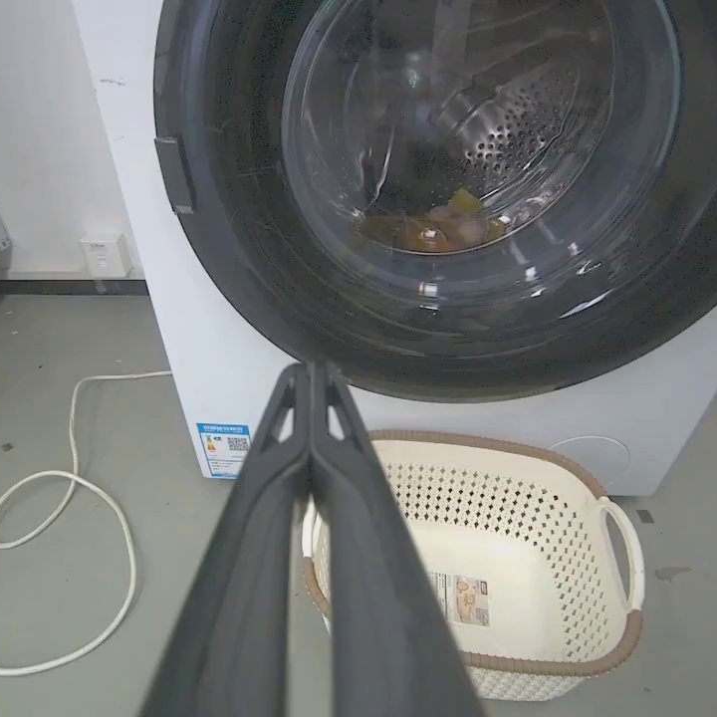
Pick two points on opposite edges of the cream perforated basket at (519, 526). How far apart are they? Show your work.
True span ~ 25.0 cm
Opposite edges: (483, 439), (583, 678)
Span in pixels = sqrt((583 - 483)**2 + (678 - 439)**2) = 259 px
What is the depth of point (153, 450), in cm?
79.3
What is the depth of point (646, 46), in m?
0.353
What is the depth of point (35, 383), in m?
0.957
